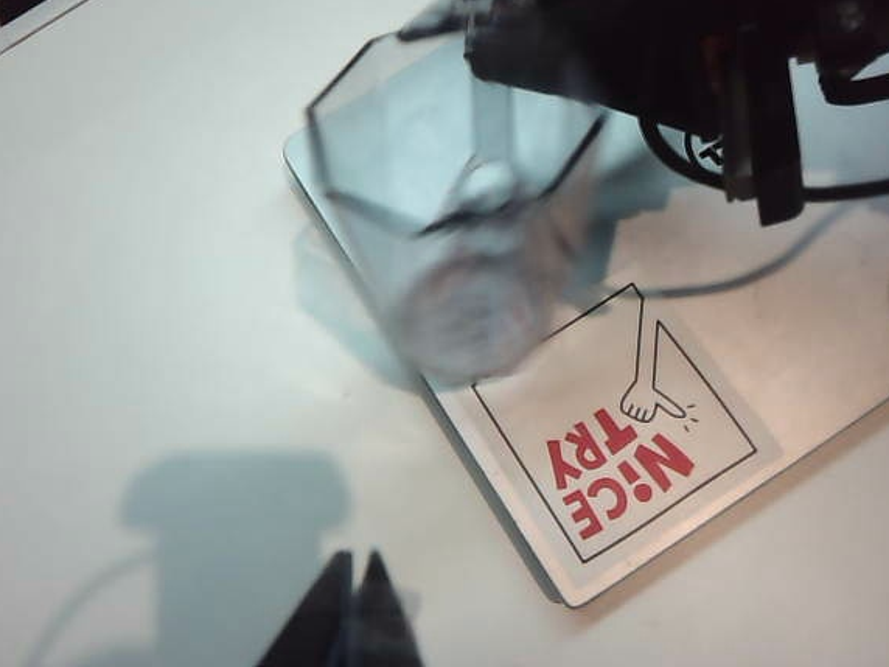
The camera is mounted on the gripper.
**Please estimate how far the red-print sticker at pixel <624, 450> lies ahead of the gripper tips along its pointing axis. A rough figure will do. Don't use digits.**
One hundred forty-one millimetres

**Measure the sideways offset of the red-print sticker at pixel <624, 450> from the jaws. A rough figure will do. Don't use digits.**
Right eighty-two millimetres

